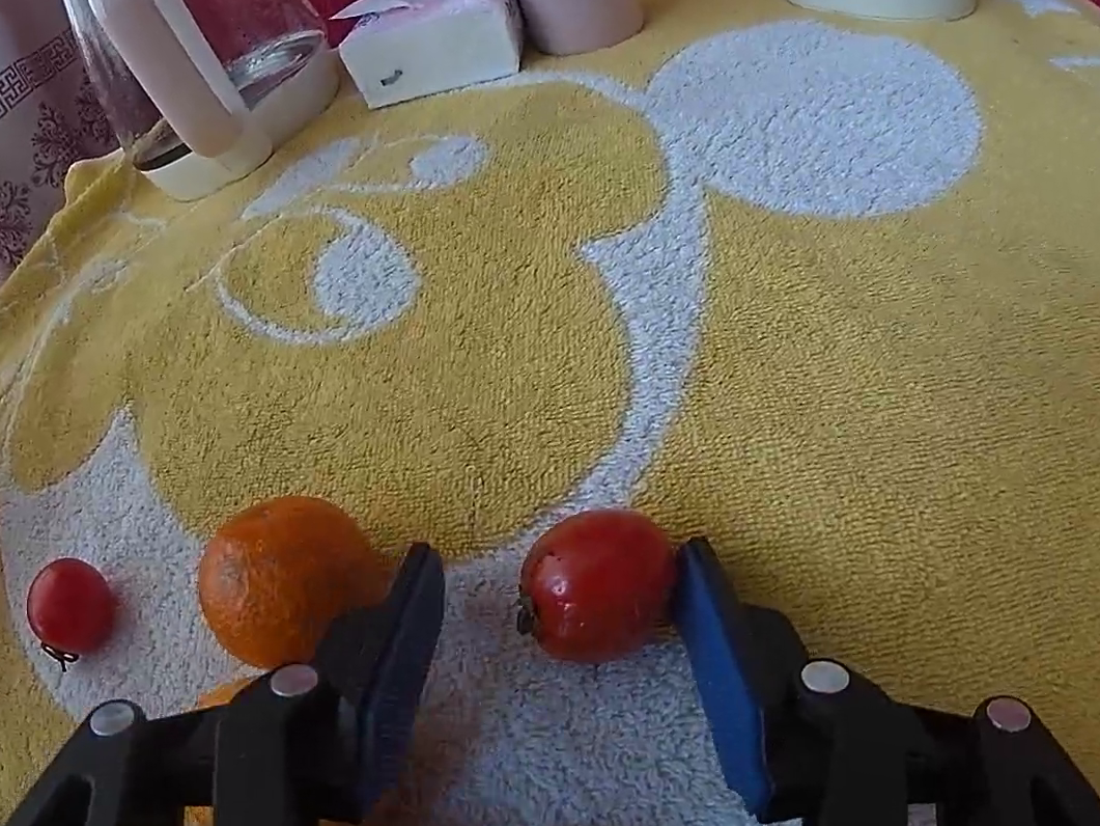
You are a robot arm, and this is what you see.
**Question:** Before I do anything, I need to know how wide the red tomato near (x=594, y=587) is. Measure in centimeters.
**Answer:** 2.8 cm

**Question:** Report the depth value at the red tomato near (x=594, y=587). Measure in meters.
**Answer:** 0.105 m

